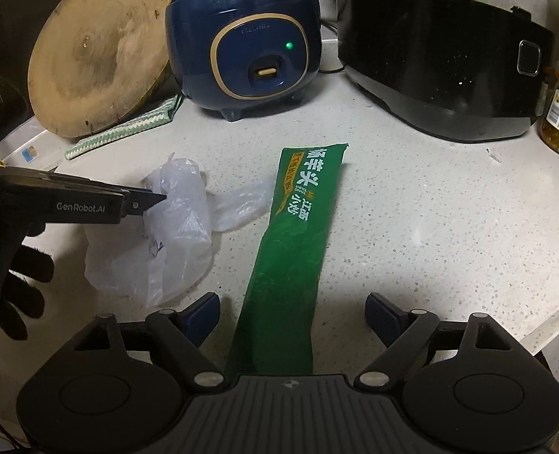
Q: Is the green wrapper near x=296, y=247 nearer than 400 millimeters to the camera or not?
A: yes
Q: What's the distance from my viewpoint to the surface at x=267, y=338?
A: 130 millimeters
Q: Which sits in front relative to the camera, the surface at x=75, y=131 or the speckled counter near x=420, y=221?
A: the speckled counter near x=420, y=221
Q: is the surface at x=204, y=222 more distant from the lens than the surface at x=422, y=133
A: no
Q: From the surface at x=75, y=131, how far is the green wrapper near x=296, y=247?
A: 518 millimeters
